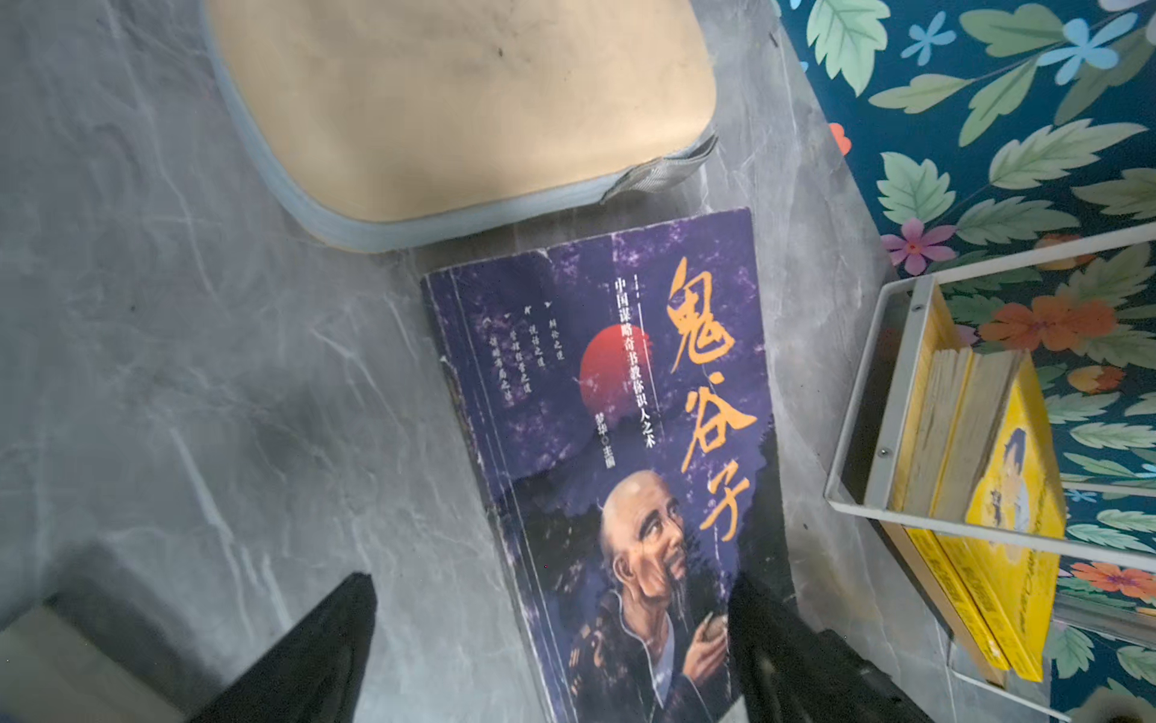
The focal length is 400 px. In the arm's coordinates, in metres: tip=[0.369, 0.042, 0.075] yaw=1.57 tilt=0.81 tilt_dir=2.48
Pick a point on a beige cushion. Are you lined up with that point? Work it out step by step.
Beige cushion: at (423, 106)
Going straight down, the gripper lands at: (457, 541)
Gap right in the picture ≈ -0.031 m
Gap up in the picture ≈ 0.113 m
Picture right, in the arm's axes = (cos(yaw), sin(yaw)) = (cos(1.57), sin(1.57)) = (0.001, 1.000)
Picture up, in the arm's axes = (-sin(yaw), cos(yaw)) = (-1.000, 0.001)
Move = gap right × picture right + gap up × picture up = -0.031 × (0.001, 1.000) + 0.113 × (-1.000, 0.001) = (-0.113, -0.031) m
Goal = tip + move = (0.369, 0.042) + (-0.113, -0.031) = (0.256, 0.011) m
Distance to move = √((-0.113)² + (-0.031)²) = 0.117 m
Lined up (within 0.02 m)? 0.117 ≥ 0.02, so no
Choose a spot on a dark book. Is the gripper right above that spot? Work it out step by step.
Dark book: at (604, 347)
Going straight down, the gripper lands at: (457, 541)
Gap right in the picture ≈ 0.049 m
Gap up in the picture ≈ 0.066 m
Picture right, in the arm's axes = (cos(yaw), sin(yaw)) = (cos(1.57), sin(1.57)) = (0.001, 1.000)
Picture up, in the arm's axes = (-sin(yaw), cos(yaw)) = (-1.000, 0.001)
Move = gap right × picture right + gap up × picture up = 0.049 × (0.001, 1.000) + 0.066 × (-1.000, 0.001) = (-0.066, 0.049) m
Goal = tip + move = (0.369, 0.042) + (-0.066, 0.049) = (0.303, 0.091) m
Distance to move = √((-0.066)² + 0.049²) = 0.082 m
Lined up (within 0.02 m)? 0.082 ≥ 0.02, so no
